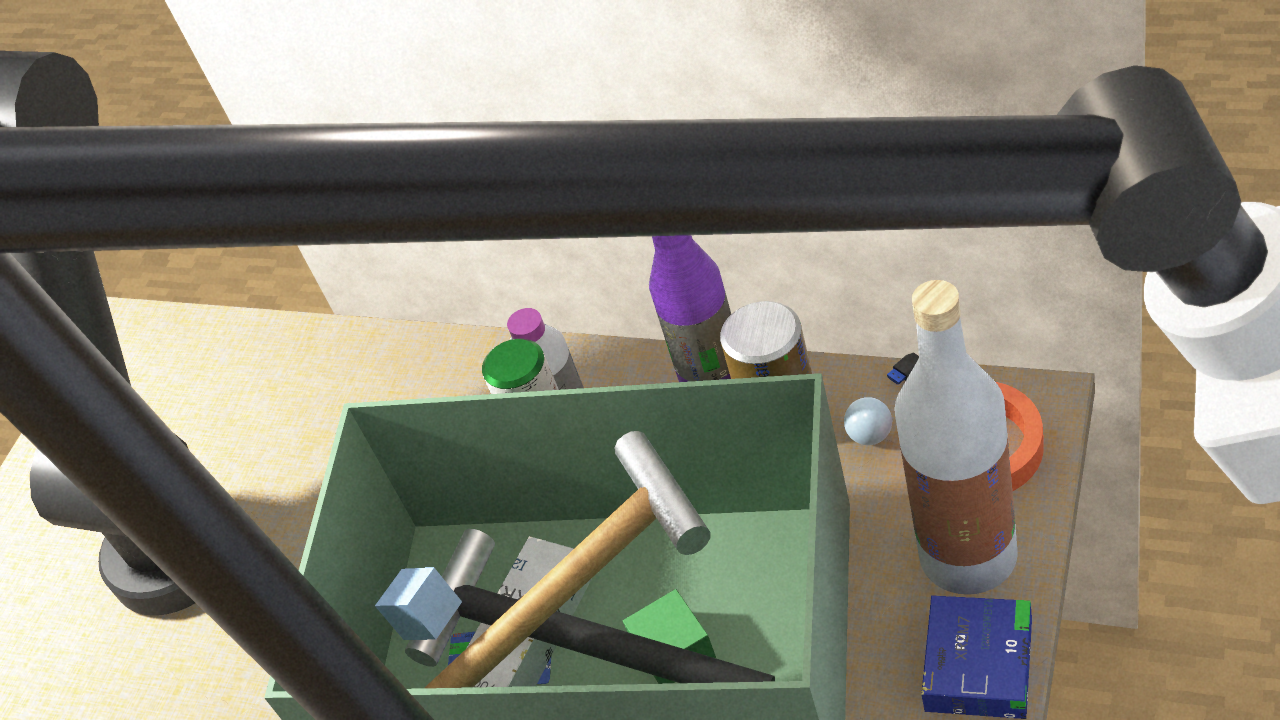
Question: Compute the depth of the block near (418, 604) in camera coordinates. Give it in m. A rough figure will do.
Answer: 1.2 m.

Question: Along the viewing direction, how far away is the bottle near (955, 453) (m)? A rough figure will do.
Answer: 1.1 m.

Question: Please report the distance between the lens and the hammer near (569, 629). Give it in m. A rough figure will do.
Answer: 1.2 m.

